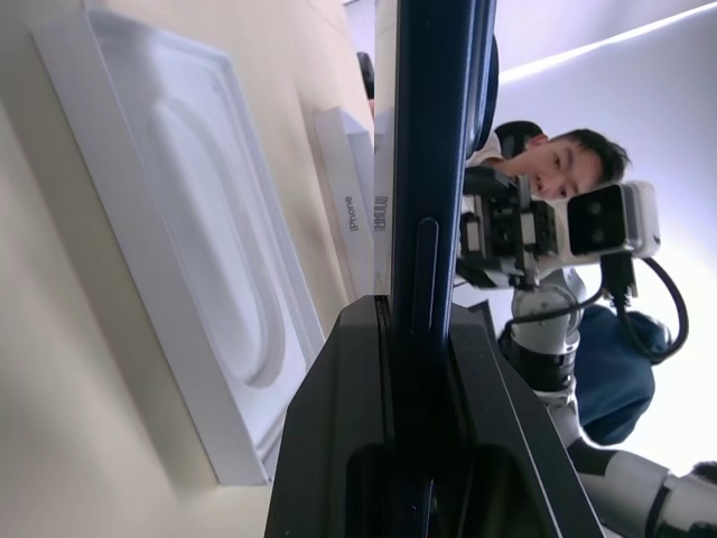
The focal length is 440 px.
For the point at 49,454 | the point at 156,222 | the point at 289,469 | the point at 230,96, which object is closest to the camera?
the point at 289,469

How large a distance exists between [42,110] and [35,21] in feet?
0.091

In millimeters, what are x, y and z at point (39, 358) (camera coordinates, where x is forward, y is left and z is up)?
(111, 81, -22)

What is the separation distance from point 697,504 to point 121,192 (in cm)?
43.0

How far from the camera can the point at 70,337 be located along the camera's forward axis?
120 mm

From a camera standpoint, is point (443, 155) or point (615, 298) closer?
point (443, 155)

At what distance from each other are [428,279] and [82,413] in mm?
108

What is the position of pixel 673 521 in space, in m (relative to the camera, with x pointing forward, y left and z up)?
(0.327, -0.235, -0.187)

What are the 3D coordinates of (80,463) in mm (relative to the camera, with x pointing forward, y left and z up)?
(116, 75, -51)

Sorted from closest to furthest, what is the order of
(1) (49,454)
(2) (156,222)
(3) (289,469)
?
(3) (289,469) < (1) (49,454) < (2) (156,222)

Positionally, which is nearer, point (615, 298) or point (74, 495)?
point (74, 495)

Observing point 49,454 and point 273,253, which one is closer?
point 49,454

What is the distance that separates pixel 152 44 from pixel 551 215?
0.796 ft

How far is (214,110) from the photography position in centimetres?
21.3

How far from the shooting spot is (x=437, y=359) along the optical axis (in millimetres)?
68

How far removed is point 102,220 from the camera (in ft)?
0.450

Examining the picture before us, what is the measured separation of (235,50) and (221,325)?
6.29 inches

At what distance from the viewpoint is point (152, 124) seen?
167 millimetres

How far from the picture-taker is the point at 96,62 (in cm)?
13.5

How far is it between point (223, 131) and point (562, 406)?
382 mm

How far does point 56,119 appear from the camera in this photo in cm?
12.8

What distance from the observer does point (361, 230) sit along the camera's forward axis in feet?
1.218

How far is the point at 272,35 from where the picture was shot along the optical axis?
0.311 meters
